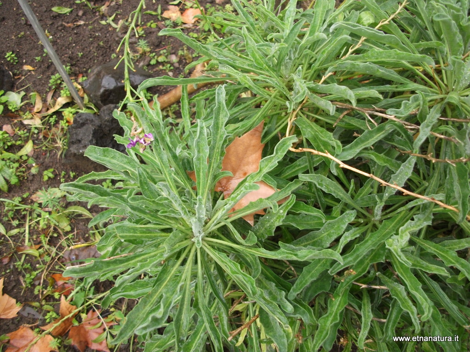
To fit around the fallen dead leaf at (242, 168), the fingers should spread 13.9 cm.
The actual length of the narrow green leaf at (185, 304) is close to 14.0 cm.
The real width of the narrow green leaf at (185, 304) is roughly 1.7 cm.
